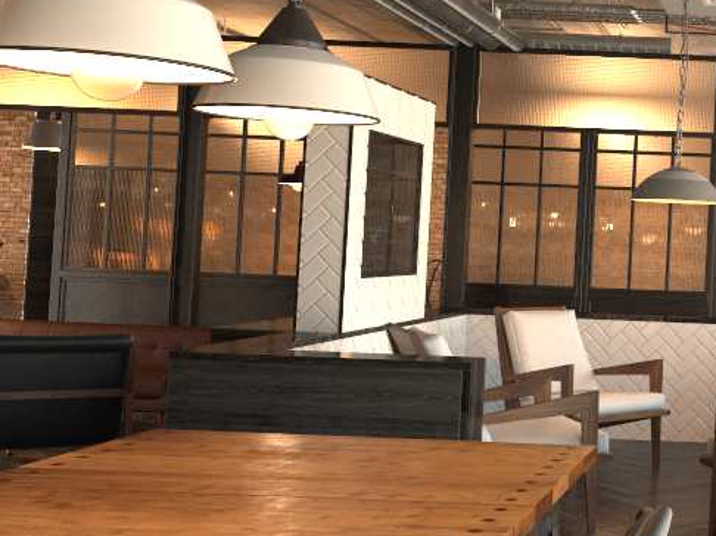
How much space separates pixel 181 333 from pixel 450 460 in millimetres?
6354

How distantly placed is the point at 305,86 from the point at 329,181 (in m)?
3.85

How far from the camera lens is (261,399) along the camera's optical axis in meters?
5.28

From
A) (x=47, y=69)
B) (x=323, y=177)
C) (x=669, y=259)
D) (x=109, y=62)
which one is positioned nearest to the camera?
(x=109, y=62)

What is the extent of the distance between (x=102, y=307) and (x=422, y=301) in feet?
14.6

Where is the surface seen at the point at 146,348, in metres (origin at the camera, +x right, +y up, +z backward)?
(-1.31, -0.53, -9.33)

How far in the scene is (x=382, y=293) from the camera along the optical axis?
695 centimetres

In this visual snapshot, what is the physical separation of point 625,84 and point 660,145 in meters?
1.12

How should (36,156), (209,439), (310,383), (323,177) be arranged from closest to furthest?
1. (209,439)
2. (310,383)
3. (323,177)
4. (36,156)

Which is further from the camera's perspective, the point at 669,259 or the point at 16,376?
the point at 669,259

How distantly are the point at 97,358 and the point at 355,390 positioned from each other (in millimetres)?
1949

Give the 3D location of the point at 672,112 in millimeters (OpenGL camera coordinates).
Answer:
(2191, 1129, -8818)

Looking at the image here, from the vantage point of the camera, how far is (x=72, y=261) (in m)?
11.5

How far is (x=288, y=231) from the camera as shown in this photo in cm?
1092

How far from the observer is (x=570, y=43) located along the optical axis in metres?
9.76

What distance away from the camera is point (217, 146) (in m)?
11.1

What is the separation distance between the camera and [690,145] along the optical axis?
32.1ft

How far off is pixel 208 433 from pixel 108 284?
26.4 ft

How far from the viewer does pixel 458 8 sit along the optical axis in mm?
7655

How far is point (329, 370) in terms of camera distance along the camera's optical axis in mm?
5191

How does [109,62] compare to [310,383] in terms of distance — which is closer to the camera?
[109,62]

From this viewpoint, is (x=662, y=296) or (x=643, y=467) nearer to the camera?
(x=643, y=467)

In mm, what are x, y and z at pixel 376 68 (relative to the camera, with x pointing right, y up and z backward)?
(134, 1472, -9558)
